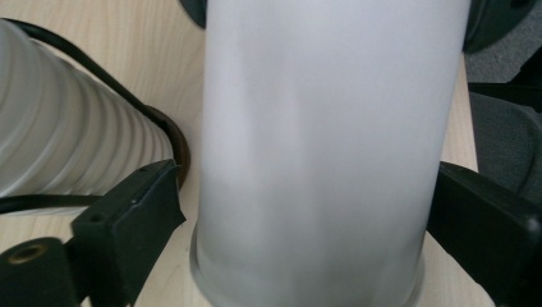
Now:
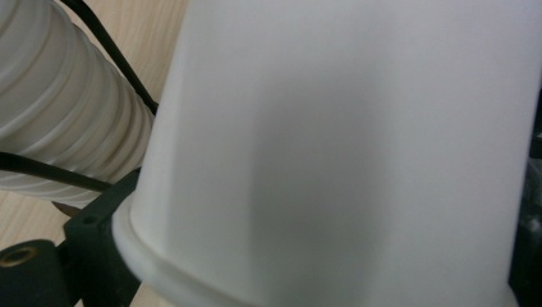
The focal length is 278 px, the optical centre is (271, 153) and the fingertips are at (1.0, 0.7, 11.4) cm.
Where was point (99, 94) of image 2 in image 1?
[99, 122]
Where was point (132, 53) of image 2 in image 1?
[125, 58]
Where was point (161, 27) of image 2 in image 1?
[149, 27]
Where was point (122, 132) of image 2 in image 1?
[126, 151]
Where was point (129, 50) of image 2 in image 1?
[122, 56]
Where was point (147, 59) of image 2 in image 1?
[140, 63]
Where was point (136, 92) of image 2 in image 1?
[133, 107]
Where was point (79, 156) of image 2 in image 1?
[93, 180]
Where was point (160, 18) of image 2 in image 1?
[146, 18]
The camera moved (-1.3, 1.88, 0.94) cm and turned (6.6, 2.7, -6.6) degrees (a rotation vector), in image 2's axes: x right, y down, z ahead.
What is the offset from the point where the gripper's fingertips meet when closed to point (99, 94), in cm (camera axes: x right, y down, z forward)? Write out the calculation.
In image 1: (99, 122)
Lens distortion: small
Corrected for the turn = (99, 122) rotated by (-6.6, -2.7, 6.6) degrees = (85, 133)
Parallax in y = 133 - 94 = 39 px
Pixels from centre = 133 - 153 = -20 px
Depth = (focal length · move down - pixels from centre · move ahead) / parallax = (278 · 1.88 - (-20) · 0.94) / 39 = (522.64 - (-18.8)) / 39 = 541.44 / 39 = 13.9 cm
Right of the camera = (x - centre x) · depth / focal length = (99 - 271) · 13.9 / 278 = -8.6 cm
Down from the camera = (y - centre y) · depth / focal length = (94 - 153) · 13.9 / 278 = -3.0 cm
Offset = (right, down, depth) - fingertips = (-8.6, -3.0, 13.9) - (1.0, 0.7, 11.4) = (-9.6, -3.7, 2.5) cm
Would closing now pinch that exact spot? no
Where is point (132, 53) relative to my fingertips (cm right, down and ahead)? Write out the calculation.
In image 1: (125, 58)
Lens distortion: small
Corrected for the turn = (125, 58) rotated by (-6.6, -2.7, 6.6) degrees = (124, 74)
Parallax in y = 74 - 53 = 21 px
Pixels from centre = 74 - 153 = -79 px
Depth = (focal length · move down - pixels from centre · move ahead) / parallax = (278 · 1.88 - (-79) · 0.94) / 21 = (522.64 - (-74.26)) / 21 = 596.9 / 21 = 28.4 cm
Right of the camera ≈ -14.3 cm
Down from the camera ≈ -10.4 cm
Offset = (right, down, depth) - fingertips = (-14.3, -10.4, 28.4) - (1.0, 0.7, 11.4) = (-15.3, -11.1, 17.0) cm
Would closing now pinch that exact spot? no
